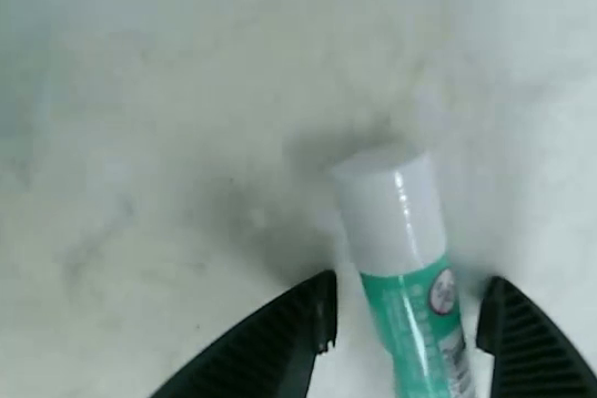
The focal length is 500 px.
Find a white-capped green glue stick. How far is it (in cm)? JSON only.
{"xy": [400, 244], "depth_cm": 10.5}
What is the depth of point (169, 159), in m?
0.12
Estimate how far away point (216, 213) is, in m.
0.12
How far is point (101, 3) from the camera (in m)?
0.10
